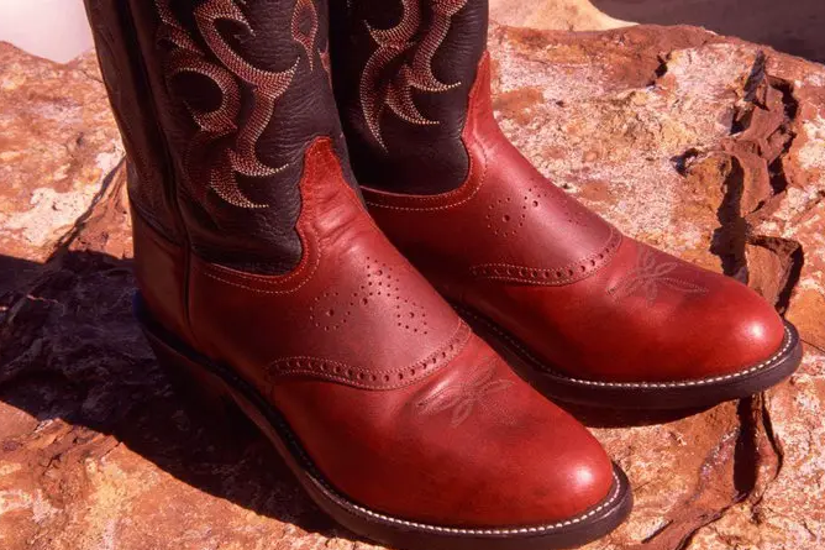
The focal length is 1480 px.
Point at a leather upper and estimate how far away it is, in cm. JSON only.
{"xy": [384, 376], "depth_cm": 78.1}
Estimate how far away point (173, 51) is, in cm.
71.5
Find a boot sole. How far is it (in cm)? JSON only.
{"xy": [353, 513], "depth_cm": 79.2}
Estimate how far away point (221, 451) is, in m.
0.873
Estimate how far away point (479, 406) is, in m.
0.782
